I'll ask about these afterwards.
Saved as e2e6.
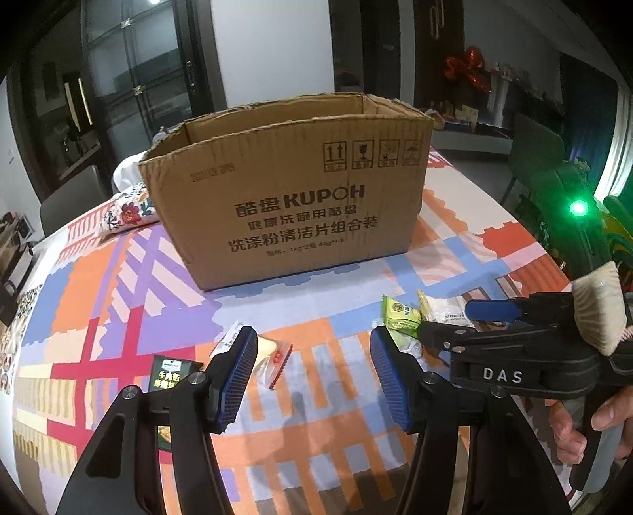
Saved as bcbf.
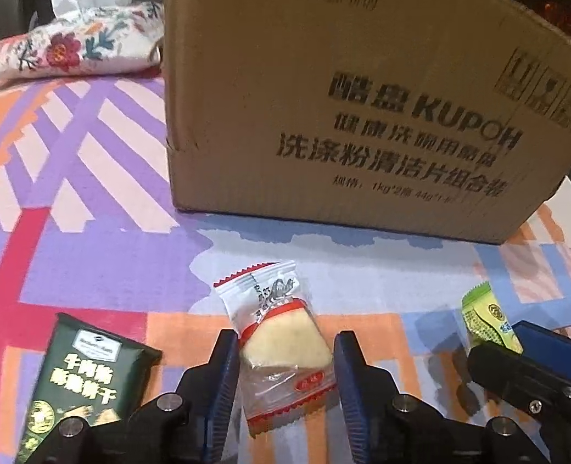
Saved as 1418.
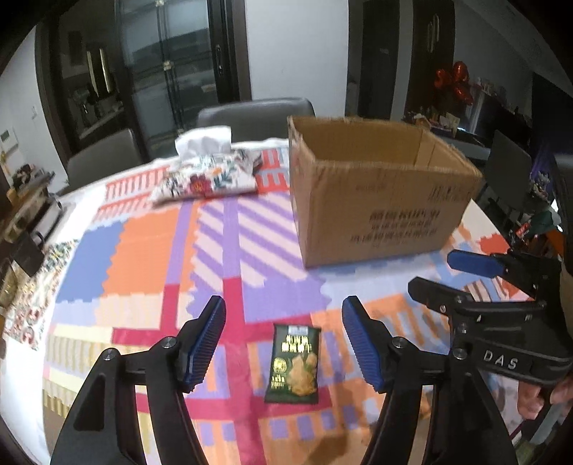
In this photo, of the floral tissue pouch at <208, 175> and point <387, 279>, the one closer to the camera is point <387, 279>.
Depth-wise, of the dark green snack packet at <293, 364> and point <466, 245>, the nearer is the dark green snack packet at <293, 364>.
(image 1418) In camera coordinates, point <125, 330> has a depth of 0.223 meters.
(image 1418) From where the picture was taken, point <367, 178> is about 0.183 meters away.
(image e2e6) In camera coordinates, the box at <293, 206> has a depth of 0.187 meters.
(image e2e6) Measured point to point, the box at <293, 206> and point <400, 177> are 0.092 meters apart.
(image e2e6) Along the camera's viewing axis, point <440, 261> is 0.248 meters out.
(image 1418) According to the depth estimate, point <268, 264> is 0.294 meters from the camera.
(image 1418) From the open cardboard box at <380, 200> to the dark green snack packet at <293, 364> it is 0.185 meters.
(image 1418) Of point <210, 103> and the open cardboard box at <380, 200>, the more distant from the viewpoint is point <210, 103>.
